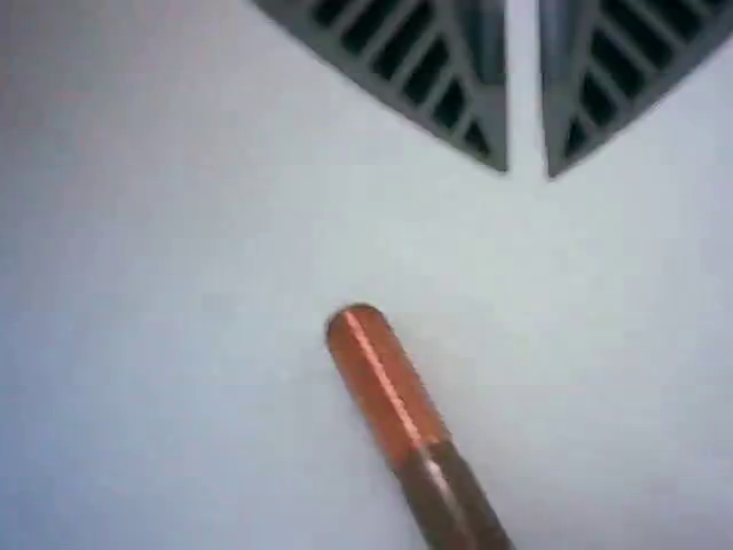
Does the gap between the lens and the spot at pixel (675,399) exceed 29 cm? True or false?
false
Not the pixel distance, the real one: how far is the copper-coloured bolt @ (389,395) from the spot at pixel (675,399) in centimetres?
approximately 12.6 cm
What distance separates the copper-coloured bolt @ (389,395) from the camera in centimetres?
approximately 16.7 cm
ok so the spot at pixel (22,103) and the spot at pixel (534,429), which one is further away from the camera in this shot
the spot at pixel (534,429)
Tell which is farther away: the spot at pixel (428,343) or the spot at pixel (301,151).
the spot at pixel (428,343)
